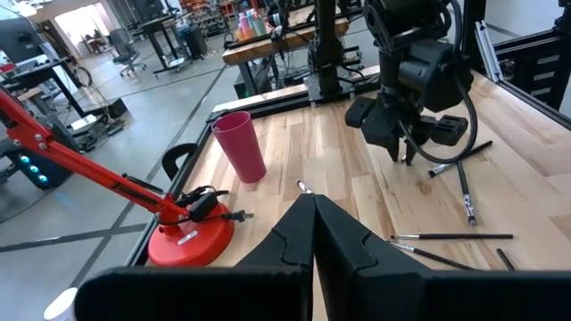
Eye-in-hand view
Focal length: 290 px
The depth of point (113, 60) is five thousand twenty-six millimetres.
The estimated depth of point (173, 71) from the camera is five thousand three hundred two millimetres.
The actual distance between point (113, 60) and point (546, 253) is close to six thousand seventy-four millimetres.
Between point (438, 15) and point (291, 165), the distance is three hundred fifty-eight millimetres.
